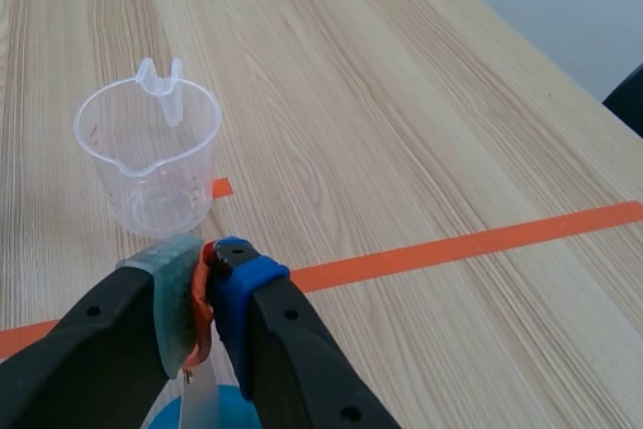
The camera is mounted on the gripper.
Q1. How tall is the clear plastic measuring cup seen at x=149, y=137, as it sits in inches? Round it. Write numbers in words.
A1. Three inches.

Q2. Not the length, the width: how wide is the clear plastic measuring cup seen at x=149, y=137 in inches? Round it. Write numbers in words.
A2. Three inches.

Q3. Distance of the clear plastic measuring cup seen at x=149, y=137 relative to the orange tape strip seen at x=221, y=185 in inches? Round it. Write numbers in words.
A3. Three inches.

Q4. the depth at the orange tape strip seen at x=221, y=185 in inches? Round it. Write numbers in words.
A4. Sixteen inches.

